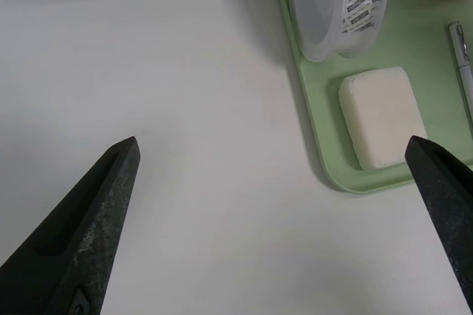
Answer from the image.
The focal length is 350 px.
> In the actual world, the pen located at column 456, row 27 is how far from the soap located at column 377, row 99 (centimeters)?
Approx. 13.3cm.
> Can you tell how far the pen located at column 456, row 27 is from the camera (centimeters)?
Approx. 34.2cm.
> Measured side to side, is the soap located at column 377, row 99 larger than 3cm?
Yes.
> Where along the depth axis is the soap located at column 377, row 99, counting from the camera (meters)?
Approx. 0.298m.
